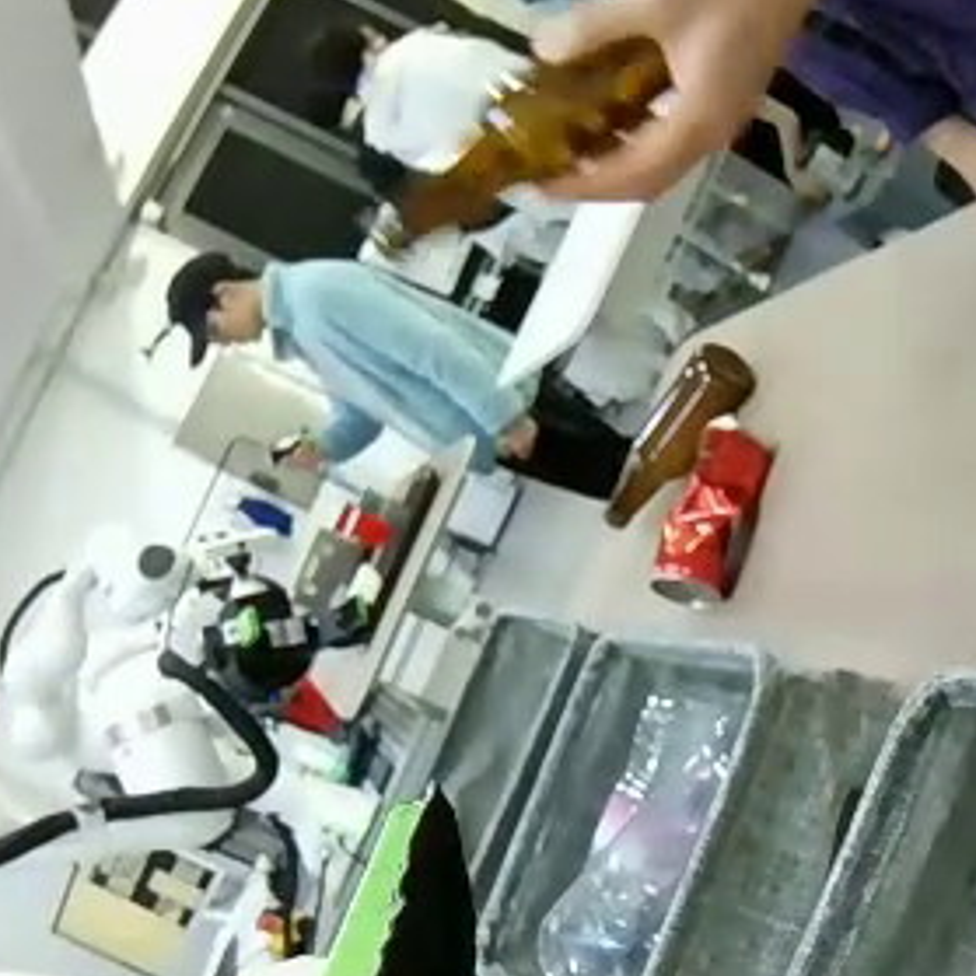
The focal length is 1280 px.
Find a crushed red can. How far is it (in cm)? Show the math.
Location: (715, 515)
Opposite edges: (683, 604), (740, 431)
Apparent span = √((740 - 683)² + (604 - 431)²) = 182 px
Physical span ≈ 12.2 cm
Depth = focal length × physical span / apparent span = 1280 × 12.2 / 182 = 85.8 cm
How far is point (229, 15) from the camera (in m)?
5.943
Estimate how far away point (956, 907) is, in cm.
41.3
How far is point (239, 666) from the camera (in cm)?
103.2
